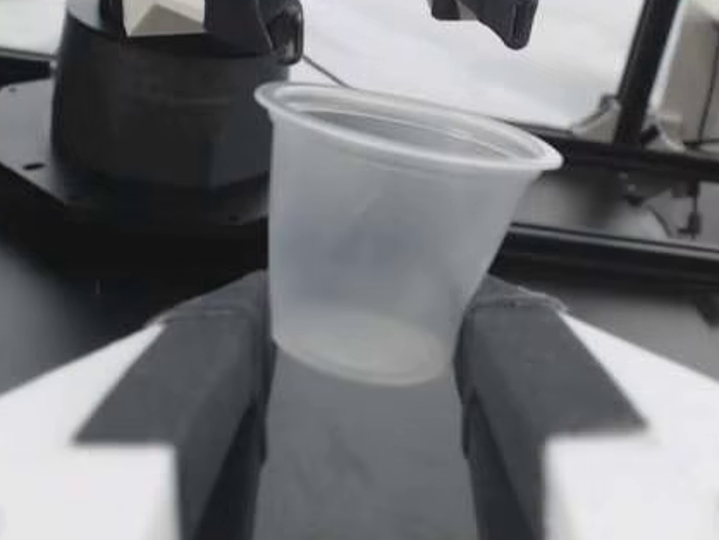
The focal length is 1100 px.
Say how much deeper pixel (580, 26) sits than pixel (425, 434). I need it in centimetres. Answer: 38.5 centimetres.
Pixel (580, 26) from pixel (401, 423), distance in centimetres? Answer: 48.1 centimetres.
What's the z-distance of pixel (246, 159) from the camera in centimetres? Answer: 58.1 centimetres.
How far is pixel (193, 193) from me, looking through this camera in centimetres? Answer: 56.9 centimetres.
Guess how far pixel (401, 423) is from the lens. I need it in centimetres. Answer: 45.1 centimetres.
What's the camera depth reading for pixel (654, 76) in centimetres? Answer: 75.2 centimetres.
